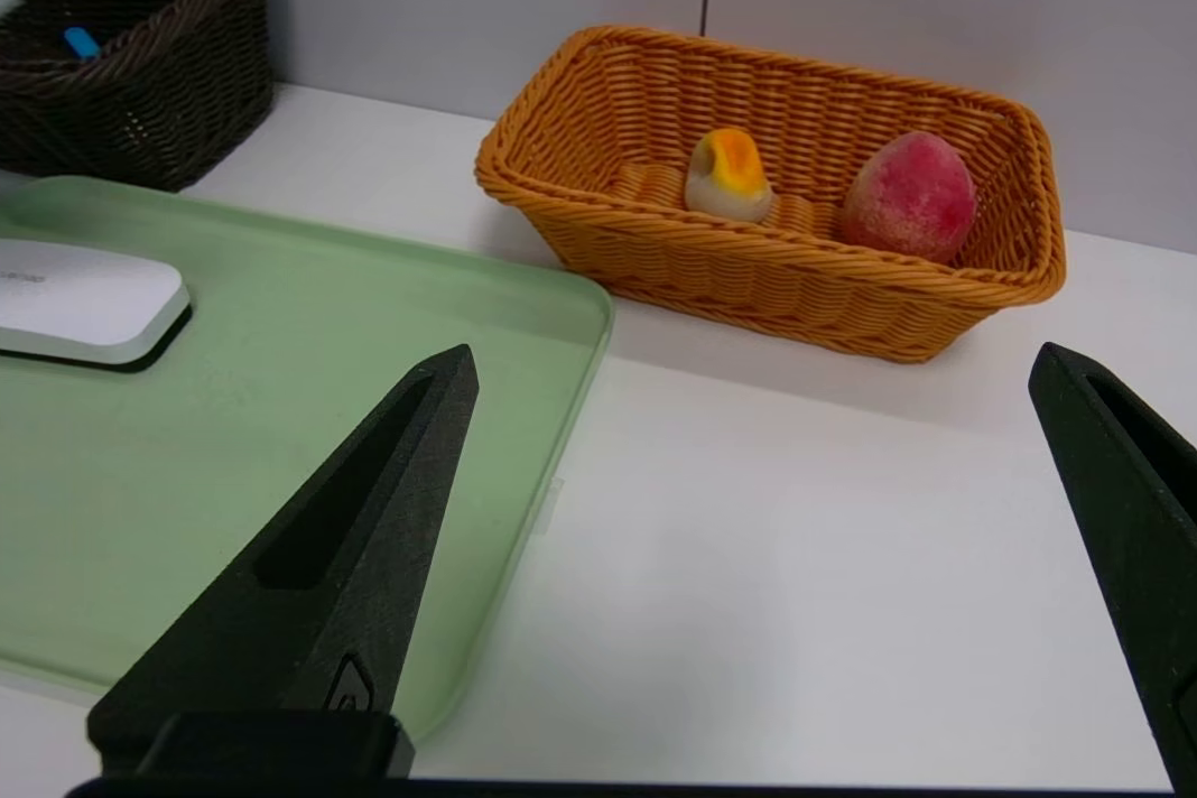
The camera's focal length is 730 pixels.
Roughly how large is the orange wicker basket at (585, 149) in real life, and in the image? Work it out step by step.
Actual size ≈ 29.1 cm
Edge pixels: (485, 140), (1063, 249)
Size in pixels = √((1063 − 485)² + (249 − 140)²) = 588 px
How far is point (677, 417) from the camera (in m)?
0.376
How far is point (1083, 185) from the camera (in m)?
0.489
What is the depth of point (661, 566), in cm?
32.0
